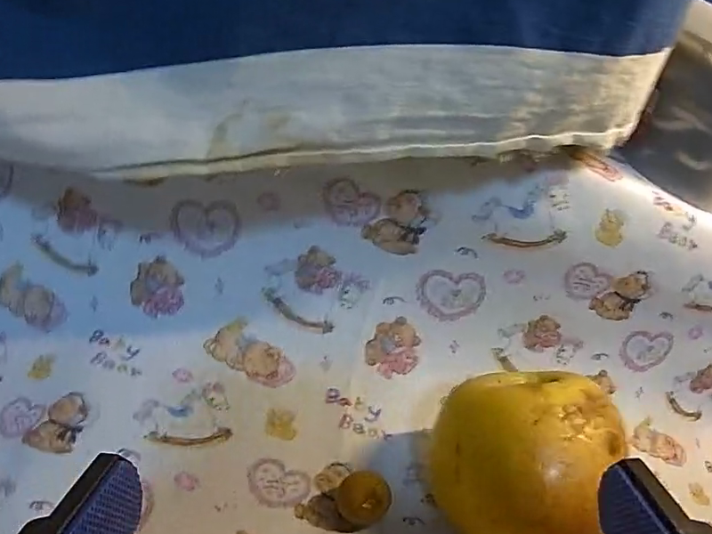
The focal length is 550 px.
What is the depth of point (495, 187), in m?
0.246
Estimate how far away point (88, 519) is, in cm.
8.4
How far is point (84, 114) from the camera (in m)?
0.171
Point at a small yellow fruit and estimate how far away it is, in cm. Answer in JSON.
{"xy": [360, 496], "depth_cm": 21.5}
